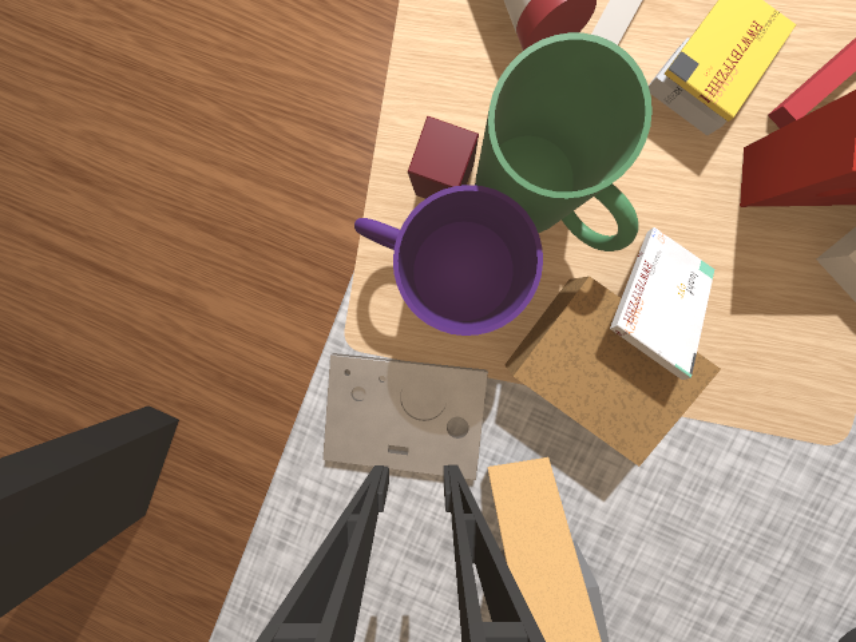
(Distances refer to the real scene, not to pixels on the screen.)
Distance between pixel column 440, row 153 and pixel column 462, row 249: 73 millimetres
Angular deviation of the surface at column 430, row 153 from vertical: 90 deg
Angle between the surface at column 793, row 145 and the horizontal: 90 deg
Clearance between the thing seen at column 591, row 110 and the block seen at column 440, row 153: 4 millimetres
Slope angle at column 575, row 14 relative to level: 90 deg
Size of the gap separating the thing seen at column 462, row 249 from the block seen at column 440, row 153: 7 millimetres
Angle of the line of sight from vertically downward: 6 deg
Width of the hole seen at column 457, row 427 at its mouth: 18 millimetres
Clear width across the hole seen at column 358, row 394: 12 millimetres
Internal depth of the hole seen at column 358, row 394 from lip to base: 4 millimetres
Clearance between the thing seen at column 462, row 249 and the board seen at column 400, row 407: 35 millimetres
